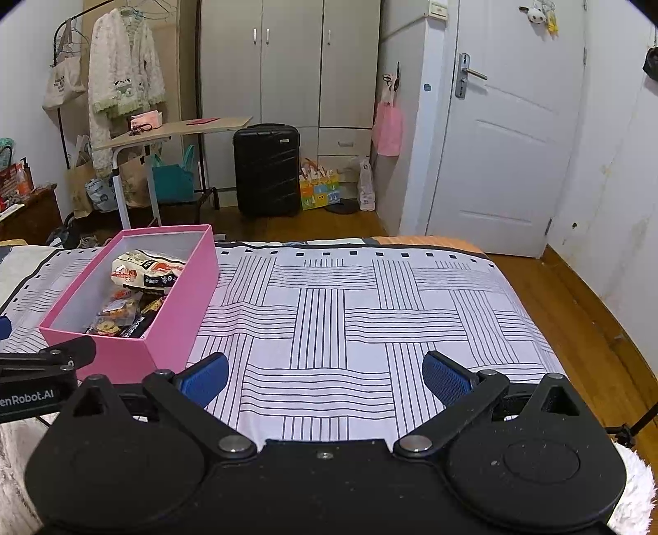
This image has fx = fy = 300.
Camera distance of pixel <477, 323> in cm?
roughly 44.4 centimeters

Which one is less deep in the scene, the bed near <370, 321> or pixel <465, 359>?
pixel <465, 359>

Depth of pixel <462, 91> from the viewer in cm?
roughly 99.9 centimeters

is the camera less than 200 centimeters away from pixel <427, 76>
yes

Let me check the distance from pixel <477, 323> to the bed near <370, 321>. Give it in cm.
roughly 17.6 centimeters

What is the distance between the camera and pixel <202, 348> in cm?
roughly 40.0 centimeters

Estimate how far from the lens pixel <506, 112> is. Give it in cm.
roughly 103.0 centimeters

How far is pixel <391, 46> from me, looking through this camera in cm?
roughly 123.2 centimeters

